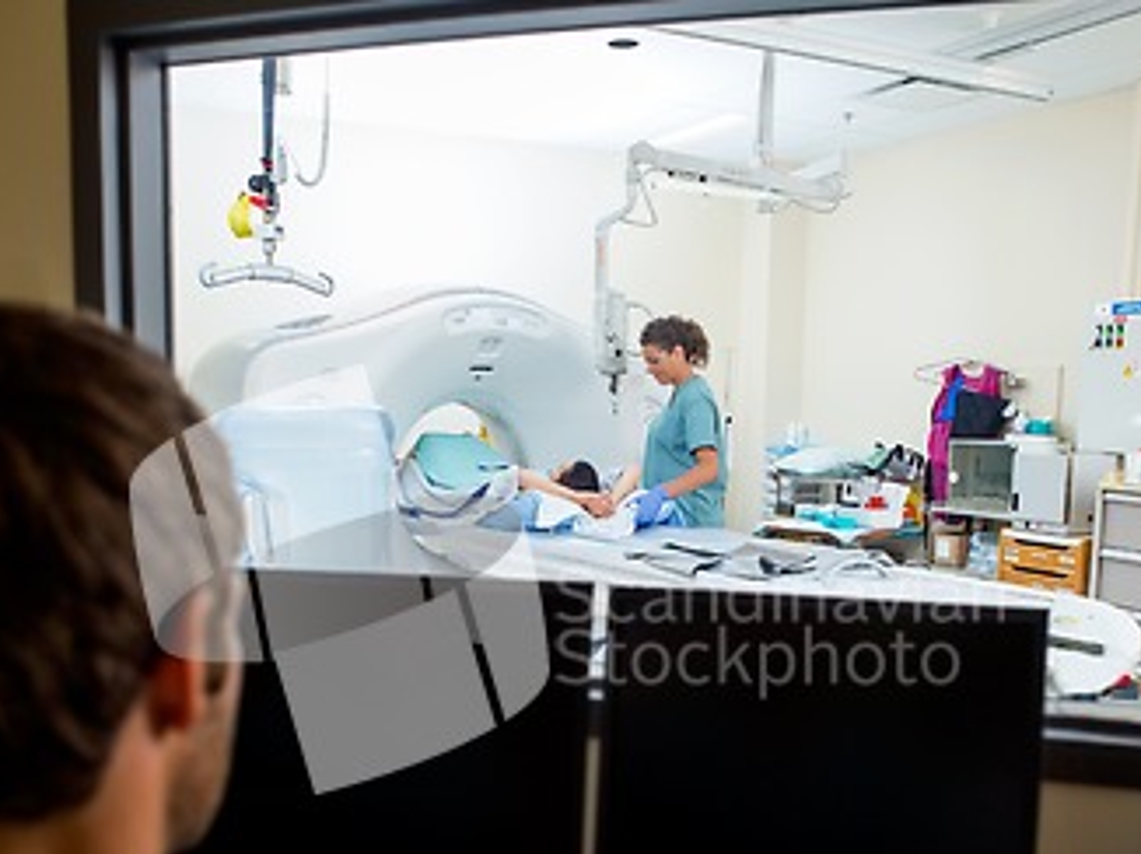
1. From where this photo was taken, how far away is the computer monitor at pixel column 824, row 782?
About 1264 mm.
